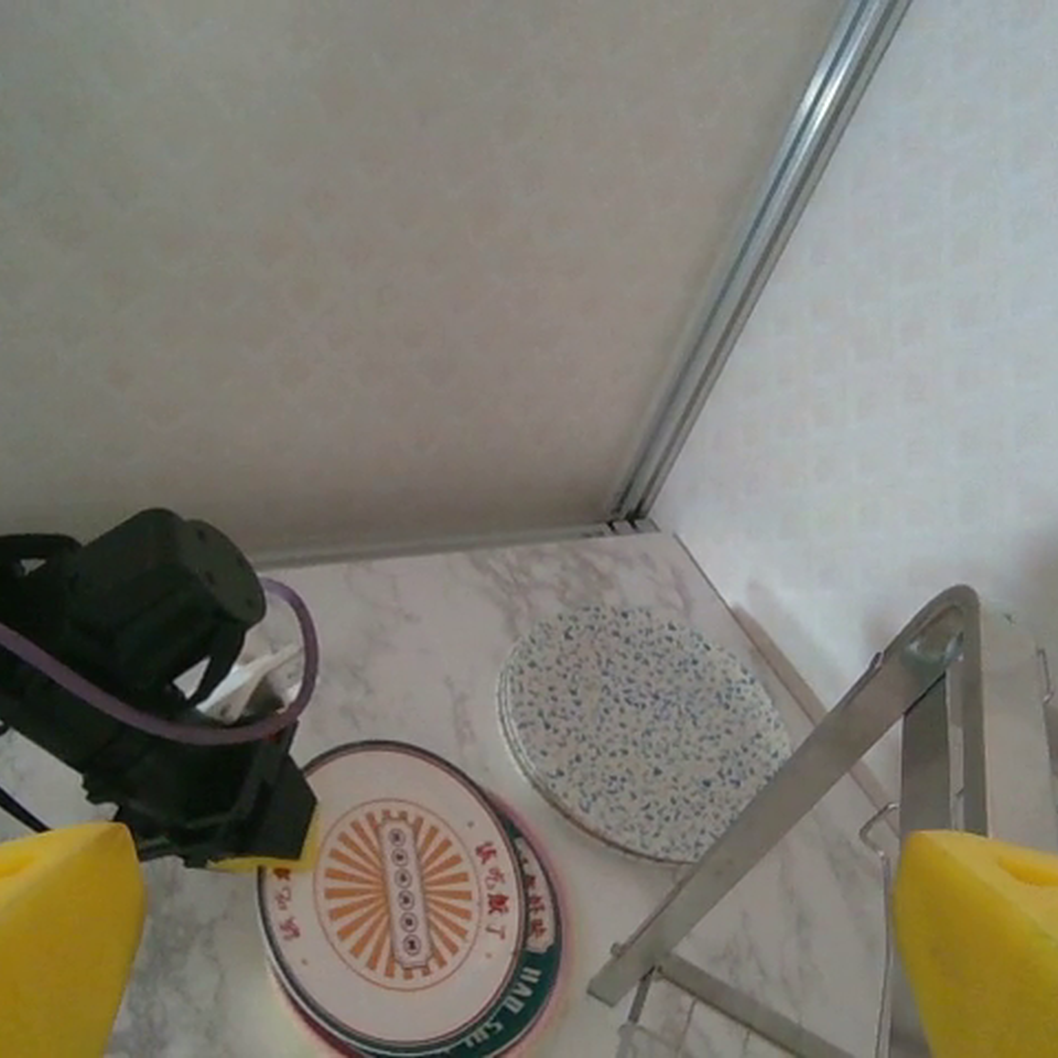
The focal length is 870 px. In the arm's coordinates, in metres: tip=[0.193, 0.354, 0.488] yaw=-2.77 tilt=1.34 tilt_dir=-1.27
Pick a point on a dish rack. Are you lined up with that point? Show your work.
Dish rack: at (926, 693)
Spot straight below the gripper: below the picture
Offset right in the picture ≈ 0.198 m
Offset up in the picture ≈ 0.171 m
Picture right, in the arm's axes = (cos(yaw), sin(yaw)) = (cos(-2.77), sin(-2.77)) = (-0.932, -0.363)
Picture up, in the arm's axes = (-sin(yaw), cos(yaw)) = (0.363, -0.932)
Move = offset right · picture right + offset up · picture up = 0.198 · (-0.932, -0.363) + 0.171 · (0.363, -0.932) = (-0.122, -0.231) m
New position = tip + move = (0.193, 0.354) + (-0.122, -0.231) = (0.071, 0.123) m
Distance to move = √((-0.122)² + (-0.231)²) = 0.261 m
Lined up (within 0.02 m)? 0.261 ≥ 0.02, so no
